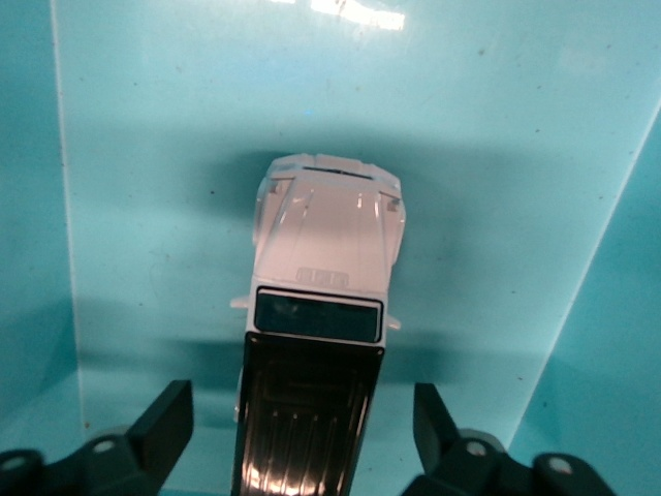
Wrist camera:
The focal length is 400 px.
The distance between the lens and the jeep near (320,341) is 118 millimeters.
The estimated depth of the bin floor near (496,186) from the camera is 158 millimeters.
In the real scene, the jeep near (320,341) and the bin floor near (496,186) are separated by 95 millimeters, point to point.
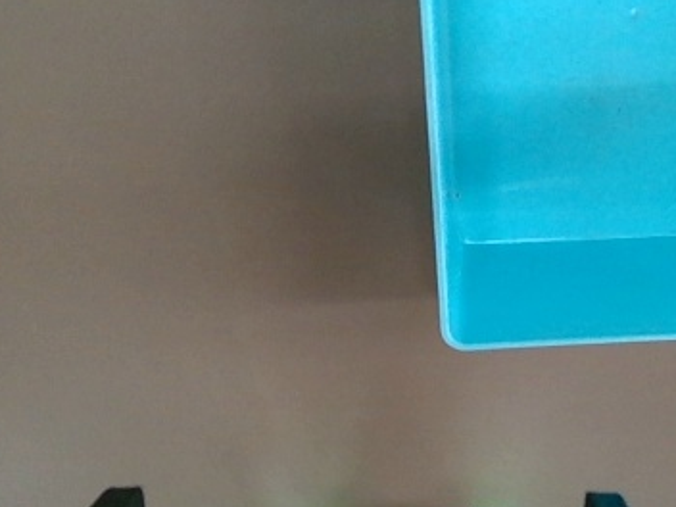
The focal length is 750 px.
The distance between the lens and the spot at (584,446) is 591 millimeters.
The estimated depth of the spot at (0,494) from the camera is 689 millimeters.
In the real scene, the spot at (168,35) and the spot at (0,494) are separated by 460 millimeters, point to point.
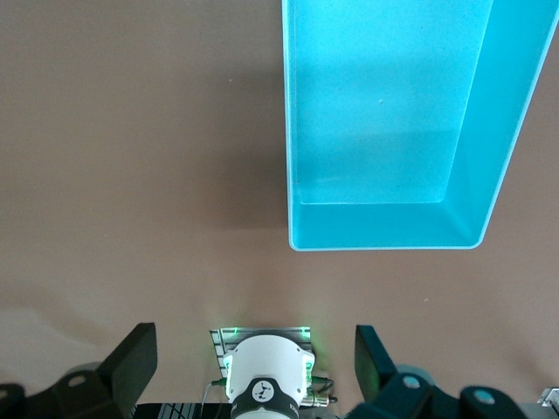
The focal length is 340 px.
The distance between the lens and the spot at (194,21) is 388 millimeters.
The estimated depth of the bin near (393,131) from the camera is 449 millimeters.
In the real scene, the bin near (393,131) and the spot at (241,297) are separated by 385 millimeters, point to point.
